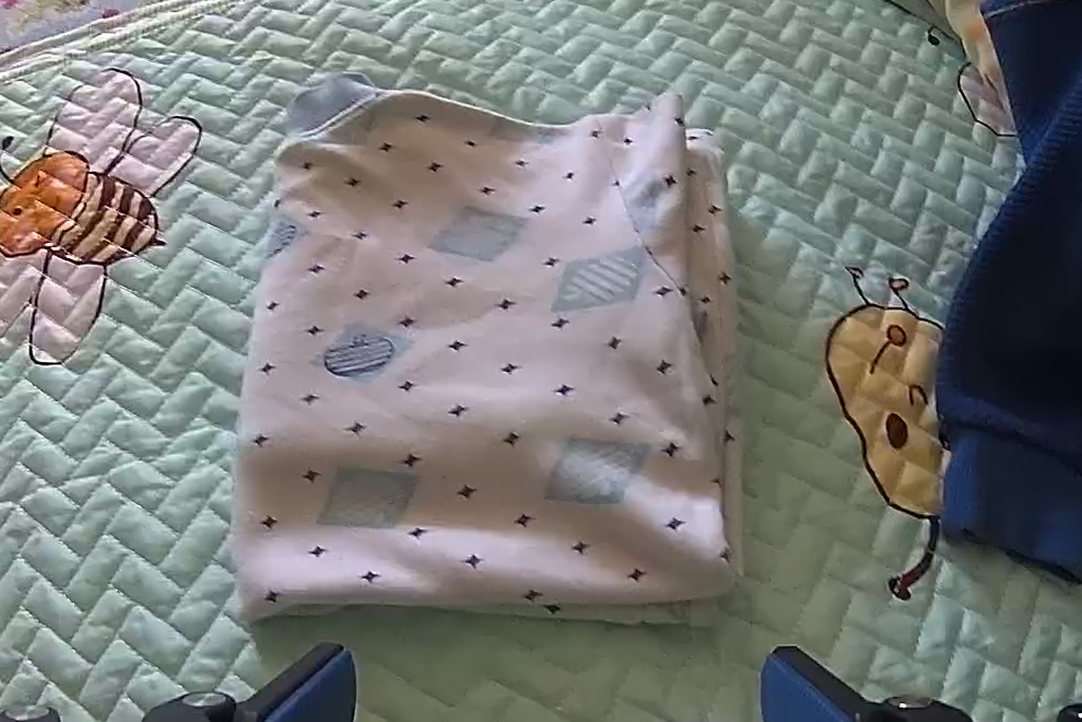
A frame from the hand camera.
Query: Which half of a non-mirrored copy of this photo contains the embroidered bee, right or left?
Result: Left.
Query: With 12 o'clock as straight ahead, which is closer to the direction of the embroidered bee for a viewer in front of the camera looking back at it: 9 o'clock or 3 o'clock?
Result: 3 o'clock.
